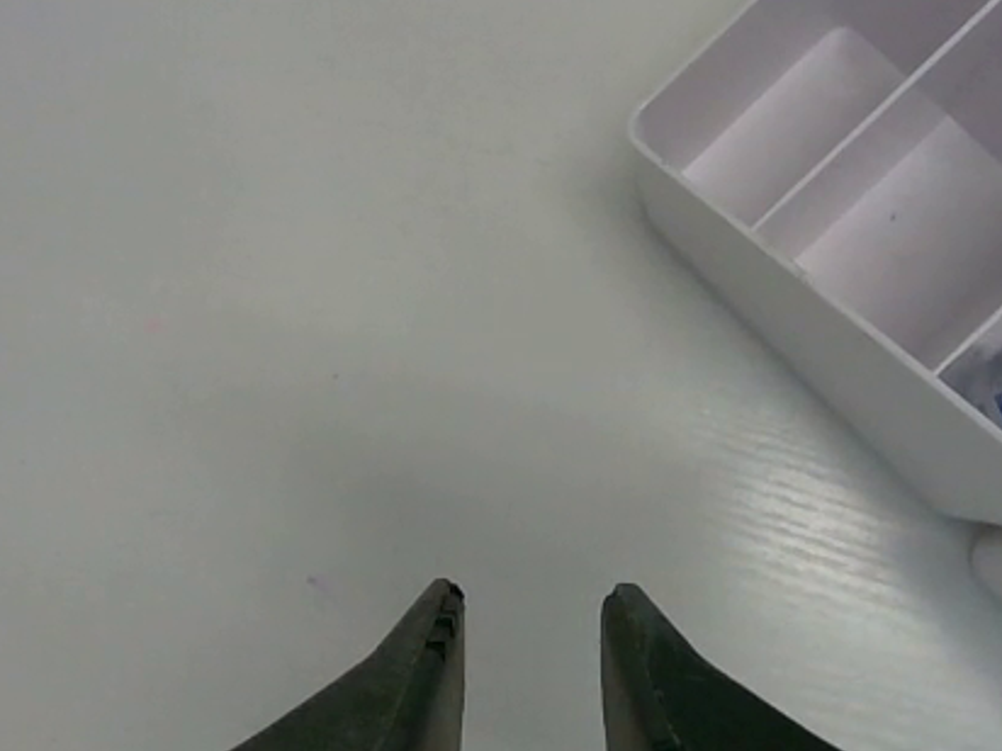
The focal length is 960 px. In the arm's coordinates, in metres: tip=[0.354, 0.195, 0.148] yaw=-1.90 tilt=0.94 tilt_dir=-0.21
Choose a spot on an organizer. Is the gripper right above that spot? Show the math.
Organizer: pixel (961, 132)
Spot straight below the gripper: (619, 574)
Gap right in the picture ≈ 0.108 m
Gap up in the picture ≈ 0.134 m
Picture right, in the arm's axes = (cos(yaw), sin(yaw)) = (cos(-1.90), sin(-1.90)) = (-0.323, -0.946)
Picture up, in the arm's axes = (-sin(yaw), cos(yaw)) = (0.946, -0.323)
Move = gap right × picture right + gap up × picture up = 0.108 × (-0.323, -0.946) + 0.134 × (0.946, -0.323) = (0.092, -0.145) m
New position = tip + move = (0.354, 0.195) + (0.092, -0.145) = (0.446, 0.050) m
Length of the move = √(0.092² + (-0.145)²) = 0.172 m
Lined up (within 0.02 m)? 0.172 ≥ 0.02, so no
